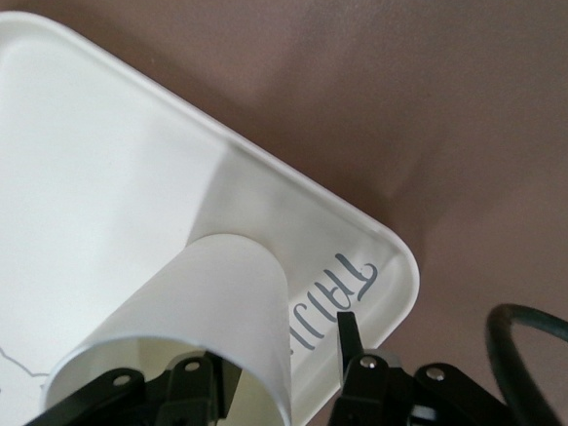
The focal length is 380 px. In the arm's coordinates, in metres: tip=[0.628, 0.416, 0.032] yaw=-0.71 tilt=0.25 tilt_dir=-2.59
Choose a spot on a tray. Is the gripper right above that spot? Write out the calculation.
Tray: at (96, 154)
Spot straight below the gripper: (296, 289)
Offset right in the picture ≈ -0.090 m
Offset up in the picture ≈ 0.071 m
Picture right, in the arm's axes = (cos(yaw), sin(yaw)) = (cos(-0.71), sin(-0.71)) = (0.758, -0.652)
Picture up, in the arm's axes = (-sin(yaw), cos(yaw)) = (0.652, 0.758)
Move = offset right * picture right + offset up * picture up = -0.090 * (0.758, -0.652) + 0.071 * (0.652, 0.758) = (-0.022, 0.112) m
New position = tip + move = (0.628, 0.416) + (-0.022, 0.112) = (0.606, 0.528) m
Length of the move = sqrt((-0.022)^2 + 0.112^2) = 0.114 m
Lined up (within 0.02 m)? 0.114 >= 0.02, so no
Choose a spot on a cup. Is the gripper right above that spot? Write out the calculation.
Cup: at (214, 290)
Spot straight below the gripper: (296, 289)
Offset right in the picture ≈ -0.021 m
Offset up in the picture ≈ 0.037 m
Picture right, in the arm's axes = (cos(yaw), sin(yaw)) = (cos(-0.71), sin(-0.71)) = (0.758, -0.652)
Picture up, in the arm's axes = (-sin(yaw), cos(yaw)) = (0.652, 0.758)
Move = offset right * picture right + offset up * picture up = -0.021 * (0.758, -0.652) + 0.037 * (0.652, 0.758) = (0.008, 0.042) m
New position = tip + move = (0.628, 0.416) + (0.008, 0.042) = (0.636, 0.458) m
Length of the move = sqrt(0.008^2 + 0.042^2) = 0.043 m
Lined up (within 0.02 m)? 0.043 >= 0.02, so no
